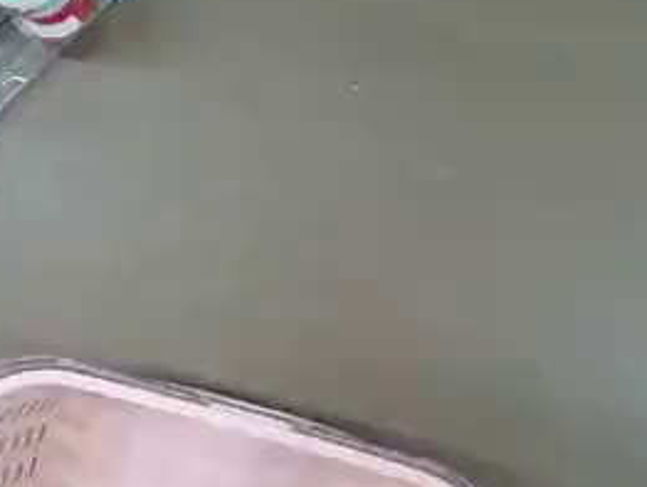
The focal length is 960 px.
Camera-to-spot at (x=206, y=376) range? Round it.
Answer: It's roughly 62 centimetres from the lens.
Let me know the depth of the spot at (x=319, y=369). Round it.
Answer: That's 62 centimetres.
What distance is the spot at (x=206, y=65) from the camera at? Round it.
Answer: Looks like 63 centimetres.
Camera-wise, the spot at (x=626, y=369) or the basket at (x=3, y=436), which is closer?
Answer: The basket at (x=3, y=436) is nearer the lens.
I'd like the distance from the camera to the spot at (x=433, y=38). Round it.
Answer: Its depth is about 64 centimetres.
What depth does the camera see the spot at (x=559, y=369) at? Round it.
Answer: Roughly 63 centimetres.
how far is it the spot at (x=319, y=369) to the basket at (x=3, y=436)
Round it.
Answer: It comes to 21 centimetres.
